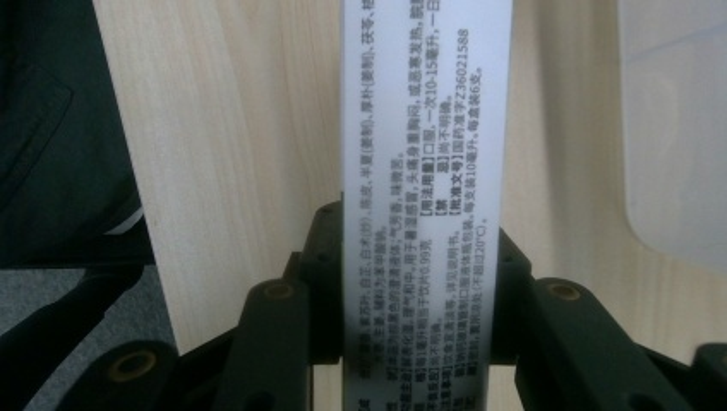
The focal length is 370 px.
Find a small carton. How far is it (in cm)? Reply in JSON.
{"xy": [420, 172], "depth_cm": 6.3}
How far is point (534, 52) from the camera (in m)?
0.161
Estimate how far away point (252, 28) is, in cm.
15.3
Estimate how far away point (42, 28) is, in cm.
21.5
